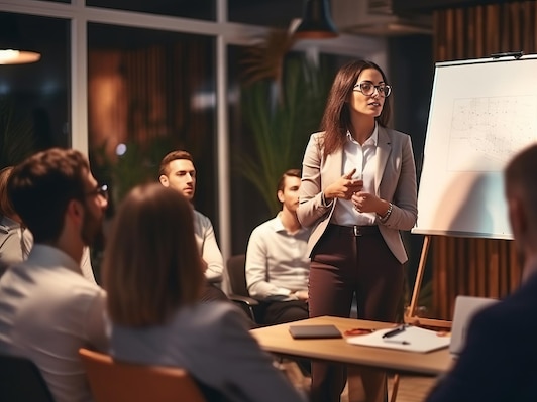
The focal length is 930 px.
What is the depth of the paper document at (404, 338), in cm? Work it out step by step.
Endpoints: (353, 337), (443, 348)
Real span ~ 29.2 cm
Span in the image = sqrt((443 - 353)**2 + (348 - 337)**2) = 91 px
Depth = focal length * real span / span in the image = 930 * 29.2 / 91 = 298.4 cm
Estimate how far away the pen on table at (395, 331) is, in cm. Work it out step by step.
Endpoints: (382, 338), (406, 325)
Real span ~ 9.0 cm
Span in the image = sqrt((406 - 382)**2 + (338 - 325)**2) = 27 px
Depth = focal length * real span / span in the image = 930 * 9.0 / 27 = 310.0 cm
